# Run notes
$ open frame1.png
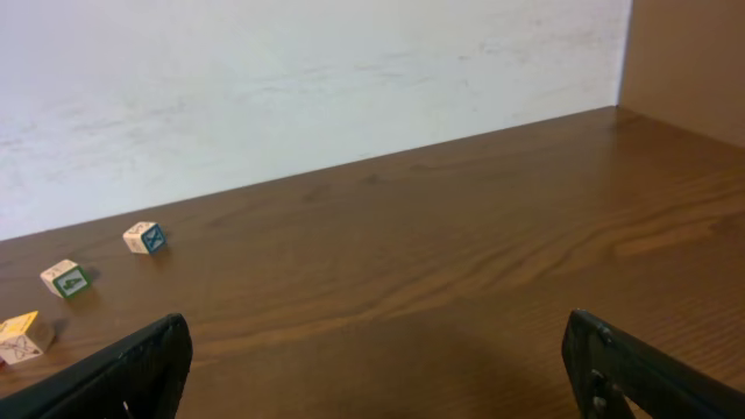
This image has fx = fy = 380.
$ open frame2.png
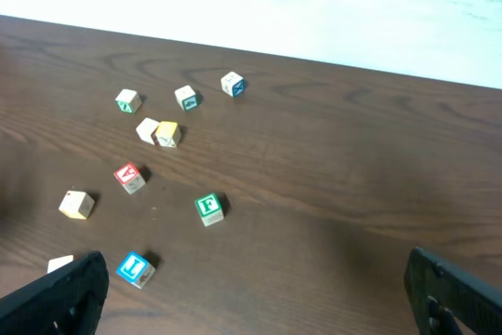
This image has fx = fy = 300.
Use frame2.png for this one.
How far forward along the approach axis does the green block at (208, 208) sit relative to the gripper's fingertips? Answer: Approximately 279 mm.
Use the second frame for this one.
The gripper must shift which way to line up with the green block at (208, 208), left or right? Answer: Left.
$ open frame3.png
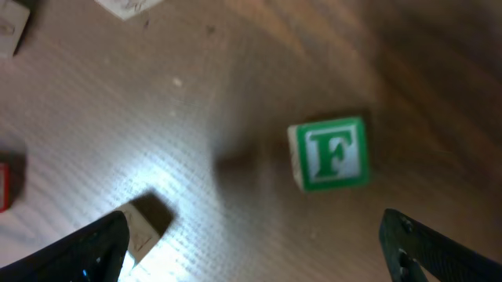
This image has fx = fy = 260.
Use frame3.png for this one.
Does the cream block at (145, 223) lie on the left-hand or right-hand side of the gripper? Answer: Left.
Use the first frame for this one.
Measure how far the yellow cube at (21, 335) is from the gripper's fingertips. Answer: Approximately 399 mm.
